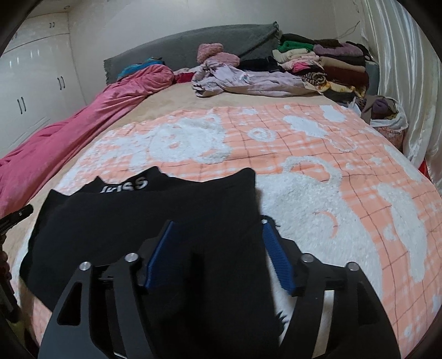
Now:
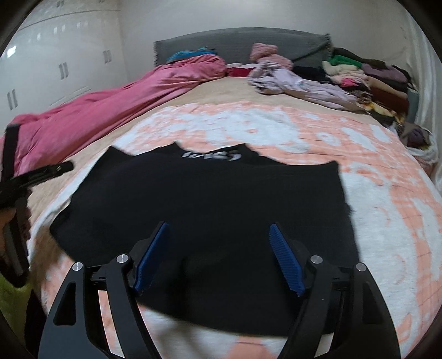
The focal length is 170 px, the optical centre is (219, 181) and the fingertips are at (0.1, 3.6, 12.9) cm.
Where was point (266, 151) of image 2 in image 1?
[181, 168]
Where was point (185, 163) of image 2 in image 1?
[102, 199]
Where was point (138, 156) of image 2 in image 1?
[70, 197]
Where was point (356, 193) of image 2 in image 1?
[286, 200]
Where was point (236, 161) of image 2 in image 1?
[142, 190]
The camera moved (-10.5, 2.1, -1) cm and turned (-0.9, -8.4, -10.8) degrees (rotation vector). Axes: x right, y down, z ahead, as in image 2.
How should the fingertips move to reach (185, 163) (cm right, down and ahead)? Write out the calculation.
Match in image 1: (102, 199)
Lens distortion: too large to triangulate
Depth ~ 25.6 cm
Right of the camera = (x - centre x) * depth / focal length = (185 - 219) * 25.6 / 170 = -5.1 cm
Down from the camera = (y - centre y) * depth / focal length = (163 - 181) * 25.6 / 170 = -2.7 cm
Offset = (right, down, depth) - fingertips = (-5.1, -2.7, 25.6) - (0.1, 3.6, 12.9) = (-5.2, -6.3, 12.7) cm
Would the fingertips close on that exact spot? no
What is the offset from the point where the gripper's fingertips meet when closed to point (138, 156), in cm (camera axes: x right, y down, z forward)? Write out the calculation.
Match in image 1: (70, 197)
Lens distortion: too large to triangulate
Depth ~ 28.1 cm
Right of the camera ~ -14.8 cm
Down from the camera ~ -4.5 cm
Offset = (right, down, depth) - fingertips = (-14.8, -4.5, 28.1) - (0.1, 3.6, 12.9) = (-14.9, -8.1, 15.2) cm
Would the fingertips close on that exact spot? no
